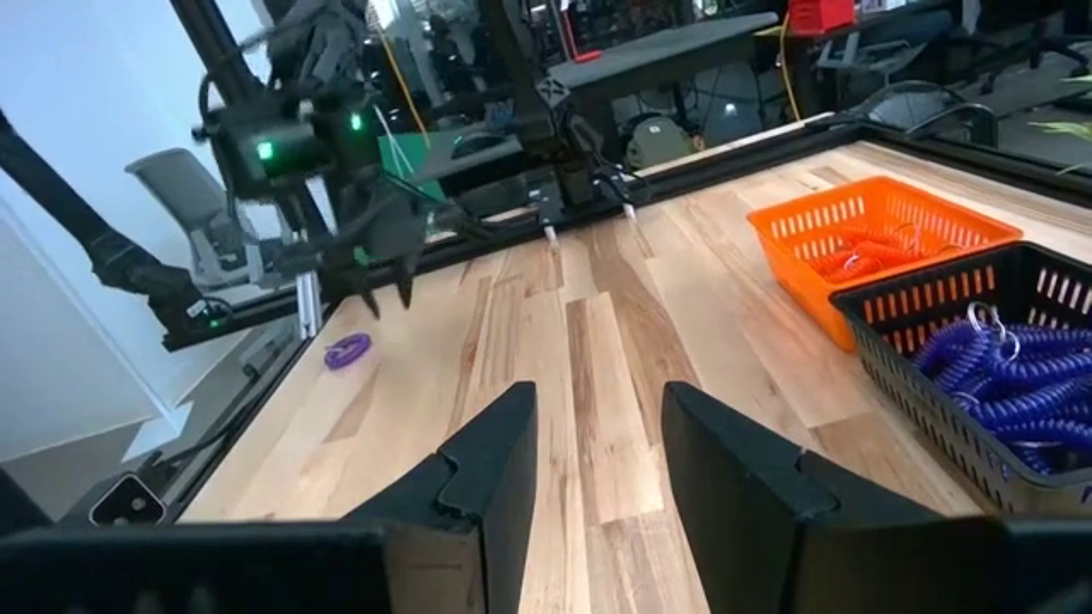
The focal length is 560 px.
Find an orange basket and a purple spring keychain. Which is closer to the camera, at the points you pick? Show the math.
Orange basket: pixel (881, 205), depth: about 43.4 cm
Purple spring keychain: pixel (347, 350), depth: about 59.3 cm
Compare the depths: 43.4 < 59.3
Closer to the camera: orange basket
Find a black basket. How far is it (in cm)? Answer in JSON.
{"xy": [1021, 278], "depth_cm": 30.3}
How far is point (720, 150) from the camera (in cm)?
79.5
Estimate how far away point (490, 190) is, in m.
1.068
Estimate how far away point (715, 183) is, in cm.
72.2
